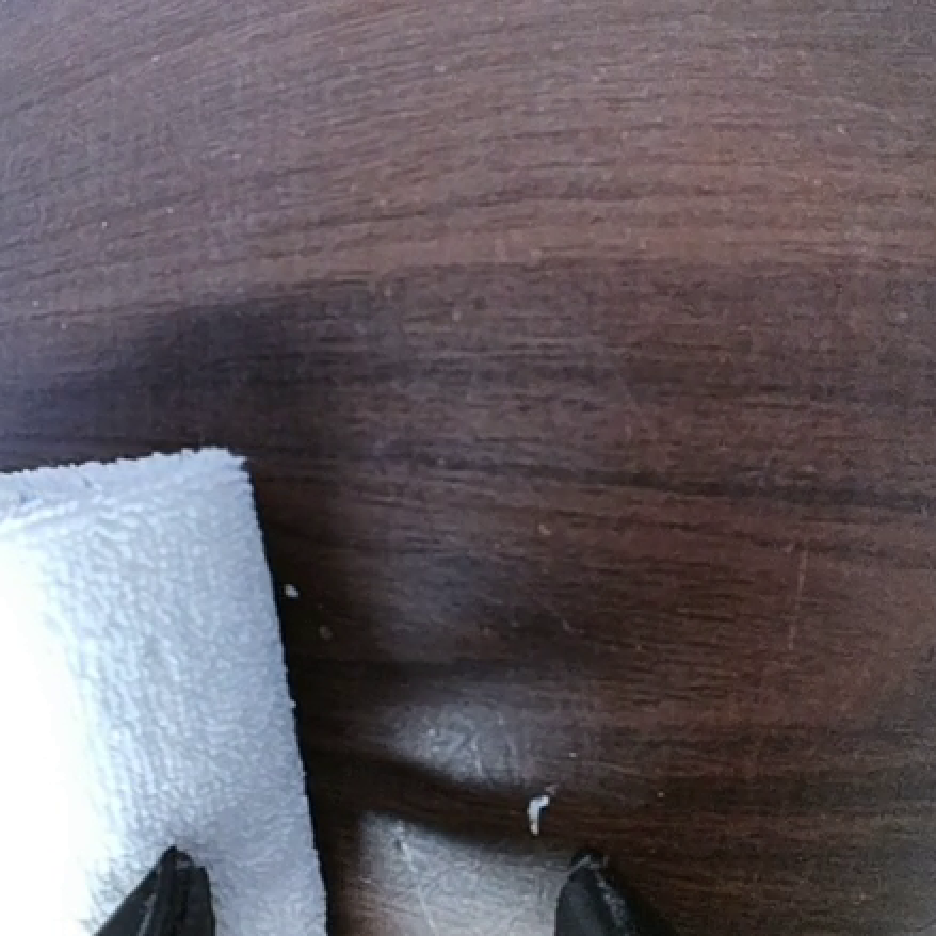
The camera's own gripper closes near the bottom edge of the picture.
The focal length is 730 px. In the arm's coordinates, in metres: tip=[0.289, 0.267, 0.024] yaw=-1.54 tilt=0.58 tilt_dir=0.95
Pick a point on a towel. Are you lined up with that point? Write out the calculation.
Towel: at (71, 623)
Going straight down, the gripper lands at: (420, 847)
Offset right in the image ≈ -0.027 m
Offset up in the image ≈ 0.043 m
Image right, in the arm's axes = (cos(yaw), sin(yaw)) = (cos(-1.54), sin(-1.54)) = (0.031, -1.000)
Image up, in the arm's axes = (-sin(yaw), cos(yaw)) = (1.000, 0.031)
Move = offset right * image right + offset up * image up = -0.027 * (0.031, -1.000) + 0.043 * (1.000, 0.031) = (0.042, 0.028) m
Goal = tip + move = (0.289, 0.267) + (0.042, 0.028) = (0.331, 0.295) m
Length of the move = sqrt(0.042^2 + 0.028^2) = 0.050 m
Lined up (within 0.02 m)? 0.050 >= 0.02, so no
